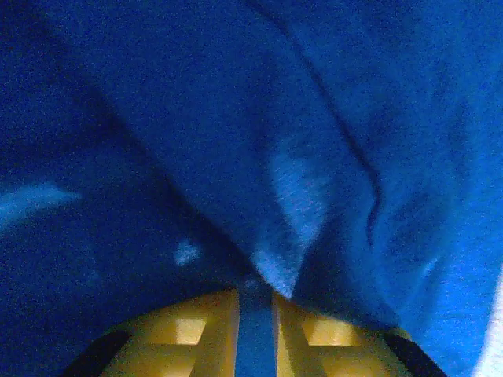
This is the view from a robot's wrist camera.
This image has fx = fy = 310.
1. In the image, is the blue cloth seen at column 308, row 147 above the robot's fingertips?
yes
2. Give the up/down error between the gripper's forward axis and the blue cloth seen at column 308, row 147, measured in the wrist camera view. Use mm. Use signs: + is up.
48
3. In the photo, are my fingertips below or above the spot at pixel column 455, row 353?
above
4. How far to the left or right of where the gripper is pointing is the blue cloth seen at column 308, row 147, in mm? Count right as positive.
12
